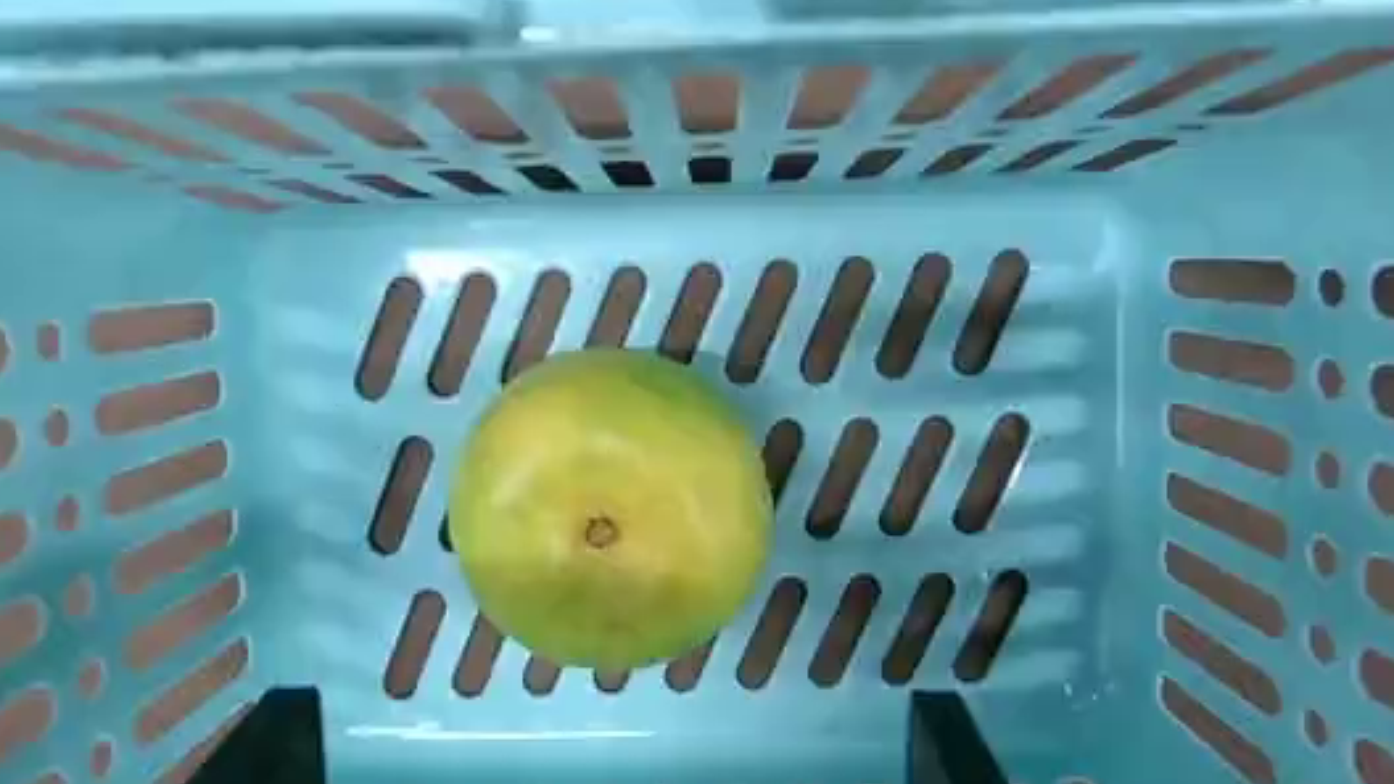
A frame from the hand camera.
<question>Looking at the picture, what's the actual width of the green apple near column 608, row 508? (Unit: centimeters) Don't use digits.</question>
<answer>eight centimetres</answer>
<question>Measure how far the green apple near column 608, row 508 and the light blue basket near column 732, row 109 are from each other. (Unit: centimeters) Don't use digits.</question>
<answer>ten centimetres</answer>
<question>How far back from the lens is the light blue basket near column 732, row 109? (Unit: centimeters) Don't use digits.</question>
<answer>seventeen centimetres</answer>
<question>what is distance of the green apple near column 608, row 508 to the camera
(Unit: centimeters) Don't use digits.</question>
<answer>twenty-four centimetres</answer>
